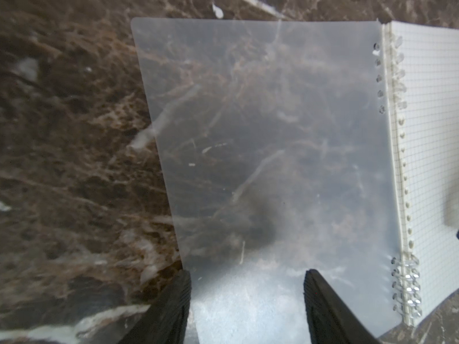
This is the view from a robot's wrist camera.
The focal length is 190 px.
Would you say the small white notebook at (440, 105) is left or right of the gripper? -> right
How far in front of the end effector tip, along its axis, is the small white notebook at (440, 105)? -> 10.5 centimetres
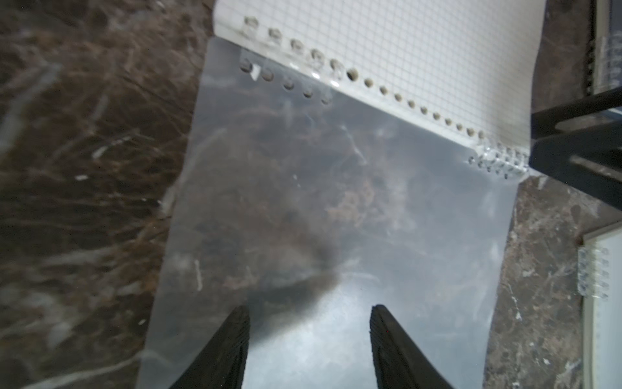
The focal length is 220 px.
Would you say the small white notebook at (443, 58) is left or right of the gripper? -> right
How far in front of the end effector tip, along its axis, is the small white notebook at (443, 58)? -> 8.6 centimetres
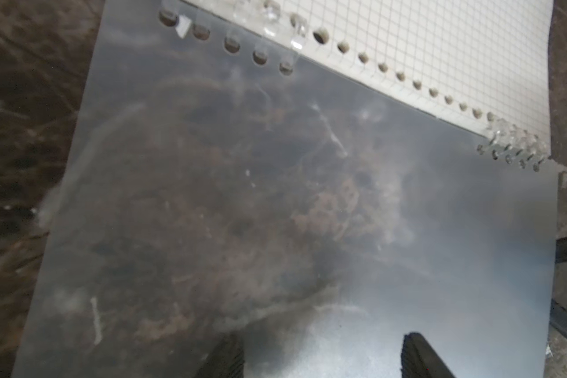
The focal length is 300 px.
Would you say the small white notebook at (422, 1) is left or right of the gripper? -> right
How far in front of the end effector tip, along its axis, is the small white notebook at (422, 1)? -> 9.6 centimetres
